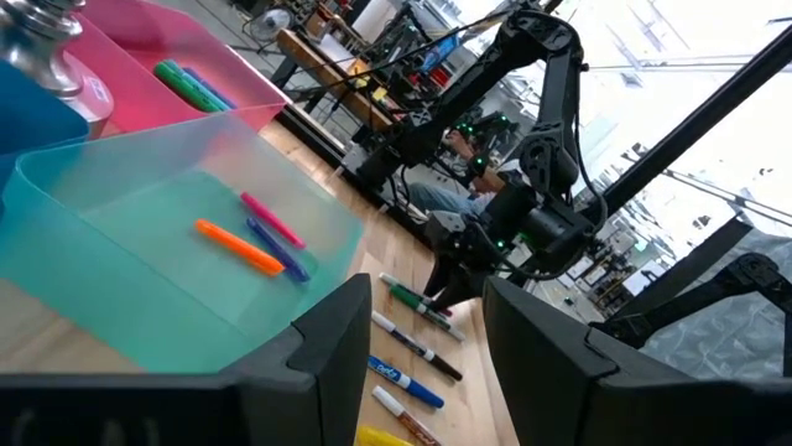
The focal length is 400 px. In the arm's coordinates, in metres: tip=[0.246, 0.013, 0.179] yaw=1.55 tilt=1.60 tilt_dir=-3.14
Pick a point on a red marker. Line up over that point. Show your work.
Red marker: pixel (256, 206)
Spot straight below the gripper: below the picture
Gap right in the picture ~ -0.087 m
Gap up in the picture ~ 0.320 m
Picture right, in the arm's axes = (cos(yaw), sin(yaw)) = (cos(1.55), sin(1.55)) = (0.021, 1.000)
Picture up, in the arm's axes = (-sin(yaw), cos(yaw)) = (-1.000, 0.021)
Move = gap right * picture right + gap up * picture up = -0.087 * (0.021, 1.000) + 0.320 * (-1.000, 0.021) = (-0.322, -0.080) m
New position = tip + move = (0.246, 0.013) + (-0.322, -0.080) = (-0.076, -0.067) m
Distance to move = sqrt((-0.322)**2 + (-0.080)**2) = 0.332 m
Lined up to begin with (within 0.02 m)? 0.332 >= 0.02, so no
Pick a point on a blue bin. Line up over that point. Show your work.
Blue bin: pixel (42, 124)
Spot straight below the gripper: below the picture
Gap right in the picture ~ -0.199 m
Gap up in the picture ~ 0.154 m
Picture right, in the arm's axes = (cos(yaw), sin(yaw)) = (cos(1.55), sin(1.55)) = (0.021, 1.000)
Picture up, in the arm's axes = (-sin(yaw), cos(yaw)) = (-1.000, 0.021)
Move = gap right * picture right + gap up * picture up = -0.199 * (0.021, 1.000) + 0.154 * (-1.000, 0.021) = (-0.158, -0.196) m
New position = tip + move = (0.246, 0.013) + (-0.158, -0.196) = (0.088, -0.183) m
Distance to move = sqrt((-0.158)**2 + (-0.196)**2) = 0.252 m
Lined up to begin with (within 0.02 m)? 0.252 >= 0.02, so no
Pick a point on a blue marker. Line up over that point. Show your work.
Blue marker: pixel (295, 270)
Spot straight below the gripper: below the picture
Gap right in the picture ~ -0.014 m
Gap up in the picture ~ 0.270 m
Picture right, in the arm's axes = (cos(yaw), sin(yaw)) = (cos(1.55), sin(1.55)) = (0.021, 1.000)
Picture up, in the arm's axes = (-sin(yaw), cos(yaw)) = (-1.000, 0.021)
Move = gap right * picture right + gap up * picture up = -0.014 * (0.021, 1.000) + 0.270 * (-1.000, 0.021) = (-0.270, -0.008) m
New position = tip + move = (0.246, 0.013) + (-0.270, -0.008) = (-0.024, 0.005) m
Distance to move = sqrt((-0.270)**2 + (-0.008)**2) = 0.270 m
Lined up to begin with (within 0.02 m)? 0.270 >= 0.02, so no
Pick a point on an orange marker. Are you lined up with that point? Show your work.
Orange marker: pixel (262, 260)
Spot straight below the gripper: below the picture
Gap right in the picture ~ -0.044 m
Gap up in the picture ~ 0.245 m
Picture right, in the arm's axes = (cos(yaw), sin(yaw)) = (cos(1.55), sin(1.55)) = (0.021, 1.000)
Picture up, in the arm's axes = (-sin(yaw), cos(yaw)) = (-1.000, 0.021)
Move = gap right * picture right + gap up * picture up = -0.044 * (0.021, 1.000) + 0.245 * (-1.000, 0.021) = (-0.246, -0.039) m
New position = tip + move = (0.246, 0.013) + (-0.246, -0.039) = (0.000, -0.026) m
Distance to move = sqrt((-0.246)**2 + (-0.039)**2) = 0.249 m
Lined up (within 0.02 m)? 0.249 >= 0.02, so no
